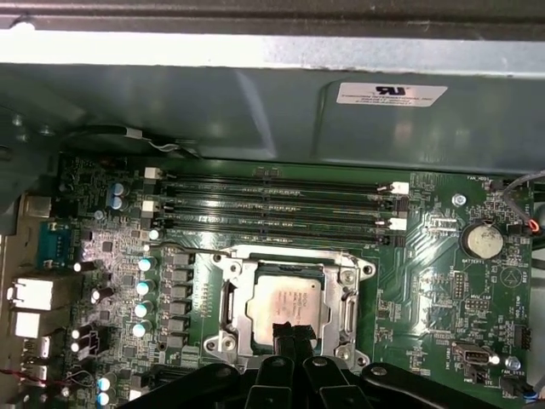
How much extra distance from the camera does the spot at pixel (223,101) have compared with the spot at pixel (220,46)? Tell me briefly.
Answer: Around 5.5 centimetres, I think.
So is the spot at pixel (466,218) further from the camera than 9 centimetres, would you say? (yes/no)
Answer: yes
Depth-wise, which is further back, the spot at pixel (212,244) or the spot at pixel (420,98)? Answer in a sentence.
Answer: The spot at pixel (212,244) sits farther back.
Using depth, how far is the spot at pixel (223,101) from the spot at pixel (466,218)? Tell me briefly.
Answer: roughly 16.5 centimetres
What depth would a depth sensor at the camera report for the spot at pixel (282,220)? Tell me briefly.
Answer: Maybe 21.2 centimetres.
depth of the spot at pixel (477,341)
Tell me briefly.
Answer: Estimated at 20.0 centimetres.
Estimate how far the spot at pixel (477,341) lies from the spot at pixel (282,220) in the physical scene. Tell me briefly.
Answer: Just about 13.8 centimetres.
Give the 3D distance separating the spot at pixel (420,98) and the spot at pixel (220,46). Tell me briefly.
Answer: Estimated: 6.7 centimetres.
